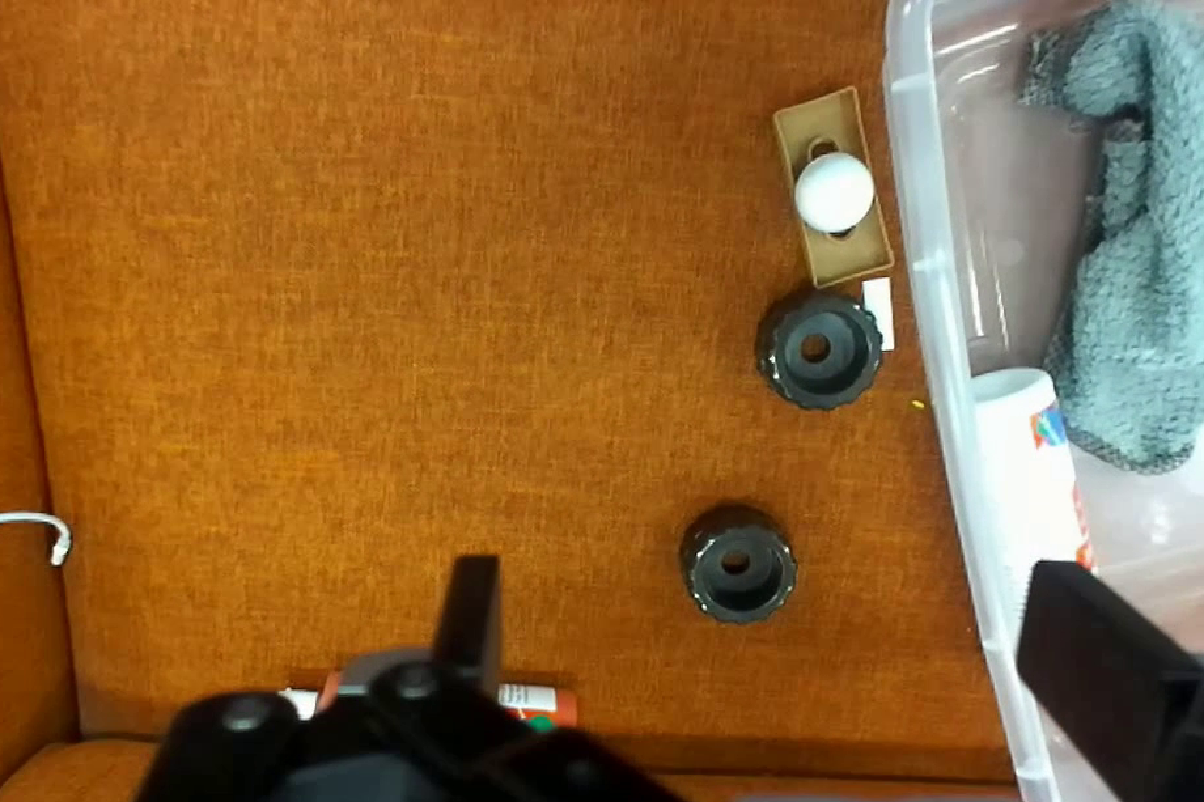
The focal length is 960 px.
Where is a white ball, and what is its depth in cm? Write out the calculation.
Pixel: (835, 181)
Endpoints: (834, 152), (834, 232)
Apparent span = 232 - 152 = 80 px
True span: about 3.7 cm
Distance from the camera = focal length * true span / apparent span = 960 * 3.7 / 80 = 44.4 cm
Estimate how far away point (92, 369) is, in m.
0.52
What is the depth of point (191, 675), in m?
0.58
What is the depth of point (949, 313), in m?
0.38
